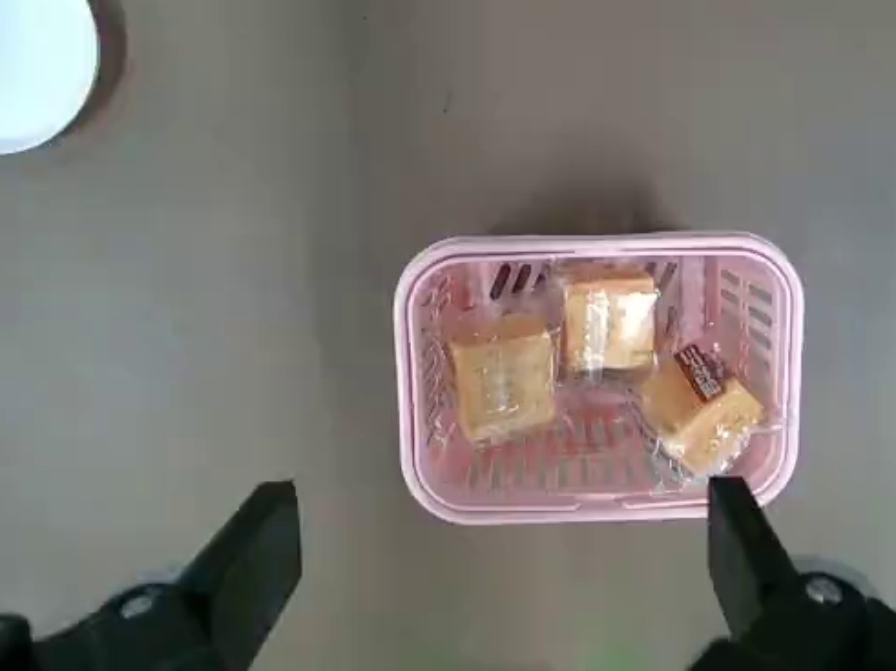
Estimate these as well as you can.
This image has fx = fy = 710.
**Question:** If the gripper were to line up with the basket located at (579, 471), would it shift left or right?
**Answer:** Easy: right.

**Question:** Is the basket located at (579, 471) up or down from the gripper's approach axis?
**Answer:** Move down.

